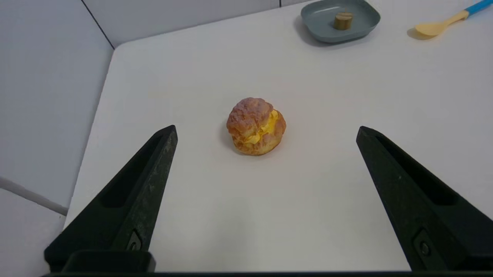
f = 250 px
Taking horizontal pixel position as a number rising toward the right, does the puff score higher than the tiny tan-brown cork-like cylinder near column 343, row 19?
no
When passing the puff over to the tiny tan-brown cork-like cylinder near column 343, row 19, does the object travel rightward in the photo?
yes
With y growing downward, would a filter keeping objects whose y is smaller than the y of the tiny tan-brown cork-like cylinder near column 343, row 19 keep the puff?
no
